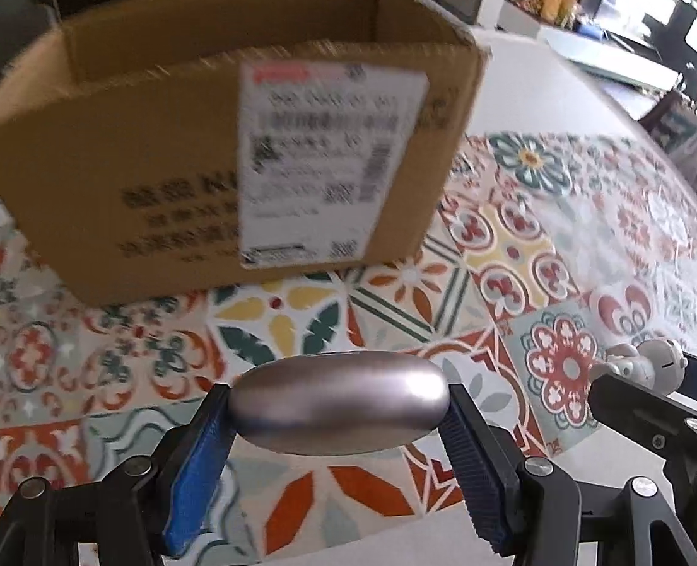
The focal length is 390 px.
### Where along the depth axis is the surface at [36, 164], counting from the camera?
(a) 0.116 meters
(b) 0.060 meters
(a)

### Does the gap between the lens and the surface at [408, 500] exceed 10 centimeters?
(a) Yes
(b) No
(a)

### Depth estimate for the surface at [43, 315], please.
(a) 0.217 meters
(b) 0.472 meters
(a)

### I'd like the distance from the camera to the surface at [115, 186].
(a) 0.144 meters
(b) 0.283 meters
(a)

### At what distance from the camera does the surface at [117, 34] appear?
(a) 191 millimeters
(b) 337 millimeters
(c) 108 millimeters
(a)

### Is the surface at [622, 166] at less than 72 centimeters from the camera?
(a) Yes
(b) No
(a)

